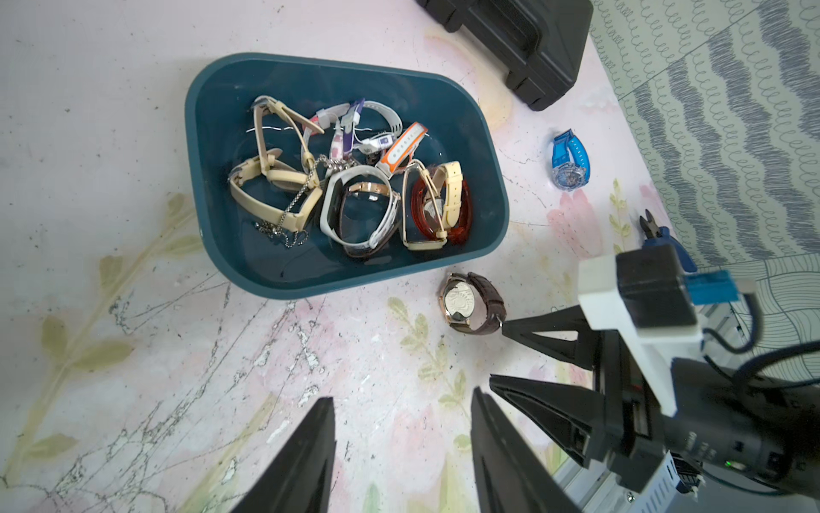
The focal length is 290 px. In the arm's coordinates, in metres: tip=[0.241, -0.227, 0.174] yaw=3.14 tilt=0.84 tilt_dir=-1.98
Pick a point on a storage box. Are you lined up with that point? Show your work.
Storage box: pixel (213, 88)
Going straight down, the gripper lands at: (325, 370)
Gap right in the picture ≈ -0.096 m
Gap up in the picture ≈ 0.173 m
Picture right, in the arm's axes = (cos(yaw), sin(yaw)) = (cos(3.14), sin(3.14)) = (-1.000, 0.002)
Picture up, in the arm's axes = (-sin(yaw), cos(yaw)) = (-0.002, -1.000)
Move = gap right × picture right + gap up × picture up = -0.096 × (-1.000, 0.002) + 0.173 × (-0.002, -1.000) = (0.096, -0.173) m
Target = tip + move = (0.241, -0.227) + (0.096, -0.173) = (0.337, -0.400) m
Distance to move = √(0.096² + (-0.173)²) = 0.198 m
Lined up (within 0.02 m)? 0.198 ≥ 0.02, so no
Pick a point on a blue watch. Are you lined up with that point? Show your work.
Blue watch: pixel (570, 160)
Going straight down, the gripper lands at: (325, 370)
Gap right in the picture ≈ 0.322 m
Gap up in the picture ≈ 0.253 m
Picture right, in the arm's axes = (cos(yaw), sin(yaw)) = (cos(3.14), sin(3.14)) = (-1.000, 0.002)
Picture up, in the arm's axes = (-sin(yaw), cos(yaw)) = (-0.002, -1.000)
Move = gap right × picture right + gap up × picture up = 0.322 × (-1.000, 0.002) + 0.253 × (-0.002, -1.000) = (-0.323, -0.252) m
Target = tip + move = (0.241, -0.227) + (-0.323, -0.252) = (-0.082, -0.479) m
Distance to move = √((-0.323)² + (-0.252)²) = 0.410 m
Lined up (within 0.02 m)? 0.410 ≥ 0.02, so no
